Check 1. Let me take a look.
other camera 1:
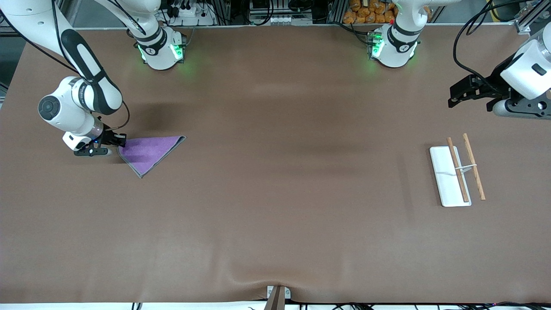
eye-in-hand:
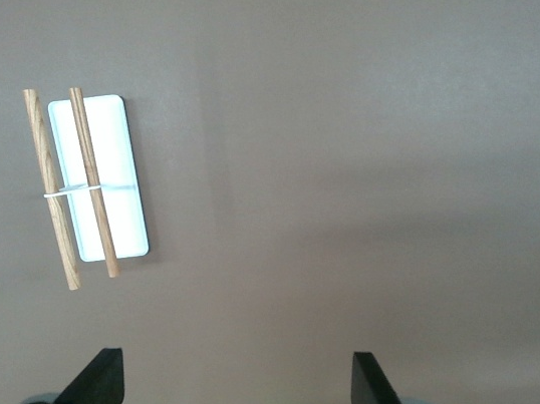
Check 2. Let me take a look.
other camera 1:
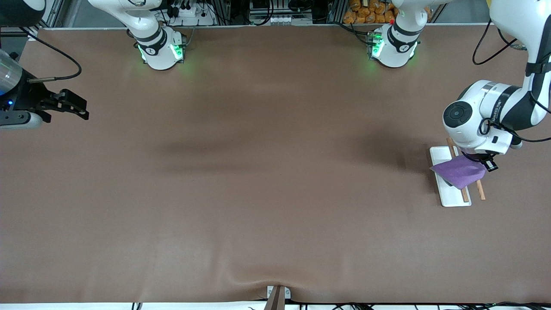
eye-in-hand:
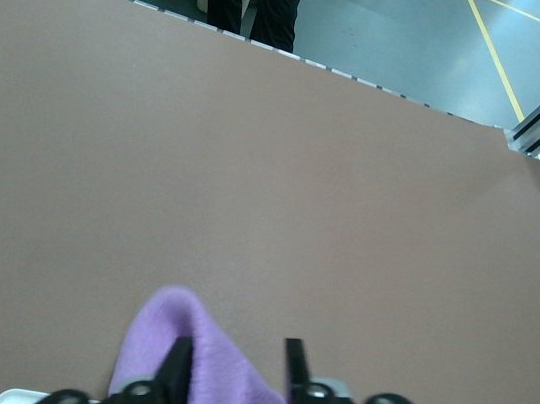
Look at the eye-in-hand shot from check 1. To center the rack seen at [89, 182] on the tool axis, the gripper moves 207 mm left and 89 mm up.
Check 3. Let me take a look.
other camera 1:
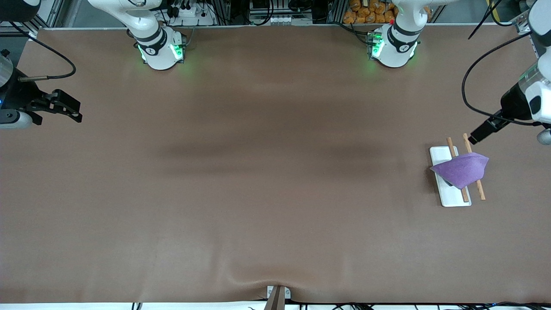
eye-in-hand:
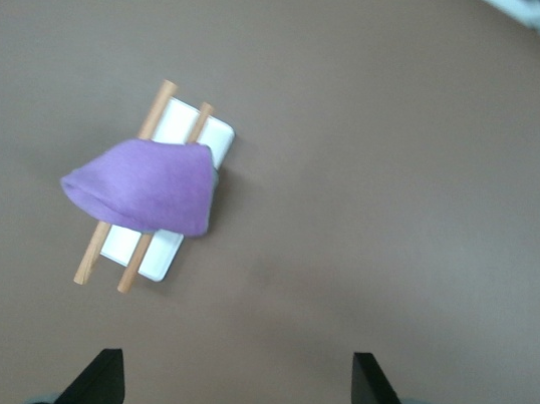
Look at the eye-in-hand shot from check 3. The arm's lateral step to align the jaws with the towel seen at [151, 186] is 111 mm left.
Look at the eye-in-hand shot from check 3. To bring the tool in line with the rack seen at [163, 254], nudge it left.
